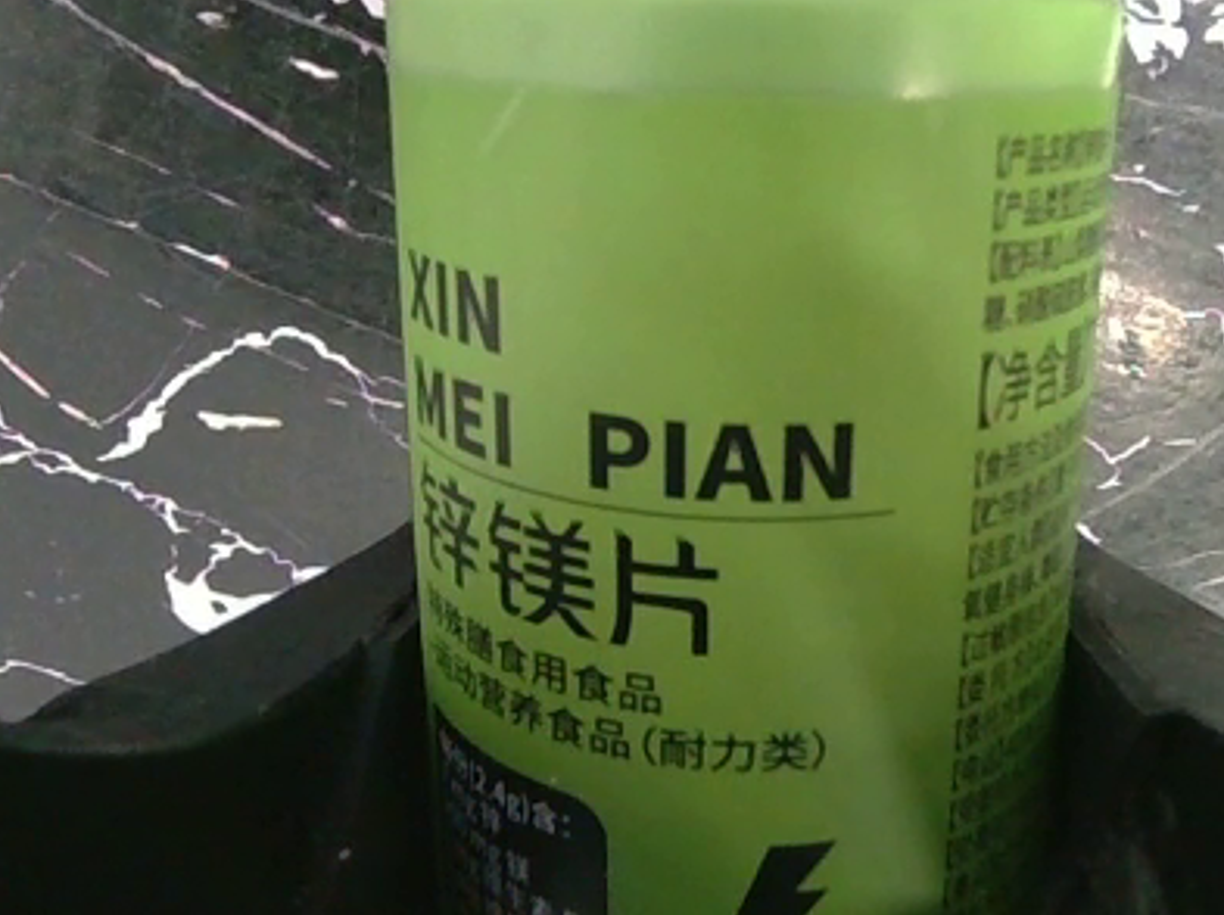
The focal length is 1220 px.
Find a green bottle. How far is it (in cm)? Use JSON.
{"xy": [752, 54], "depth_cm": 6.2}
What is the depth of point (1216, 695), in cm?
7.5
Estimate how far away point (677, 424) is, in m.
0.07
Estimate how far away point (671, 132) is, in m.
0.06
